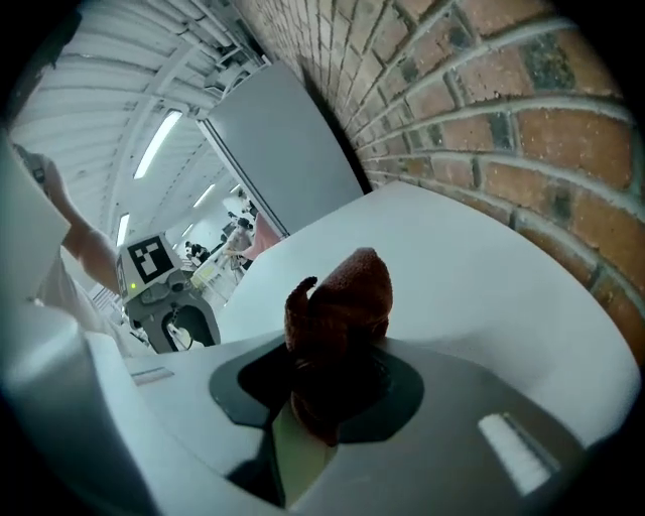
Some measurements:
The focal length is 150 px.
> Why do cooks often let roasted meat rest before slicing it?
Resting helps the meat hold on to its juices, so less runs out when it is cut.
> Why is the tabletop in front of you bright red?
It isn't red; it's white.
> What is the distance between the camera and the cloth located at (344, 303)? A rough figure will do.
85 millimeters
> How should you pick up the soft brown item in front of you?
Pinch a raised fold gently between your fingers and lift slowly so it doesn't slip out.
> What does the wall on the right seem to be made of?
Brick and mortar
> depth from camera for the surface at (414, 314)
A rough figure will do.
128 millimeters
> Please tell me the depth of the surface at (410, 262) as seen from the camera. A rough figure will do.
178 millimeters
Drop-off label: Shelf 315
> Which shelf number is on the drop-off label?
Shelf 315
